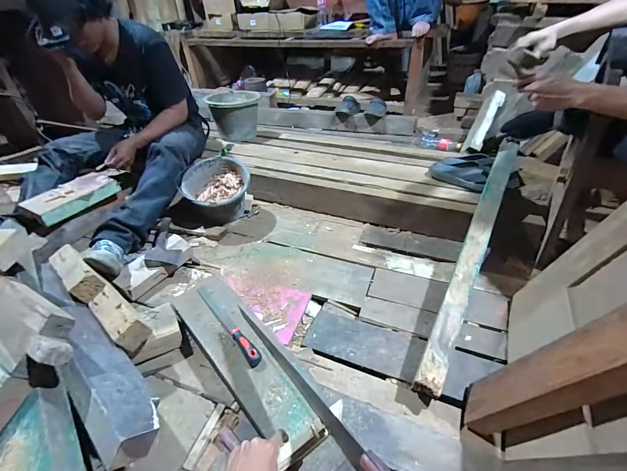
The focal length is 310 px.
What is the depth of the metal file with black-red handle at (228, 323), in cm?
77.5
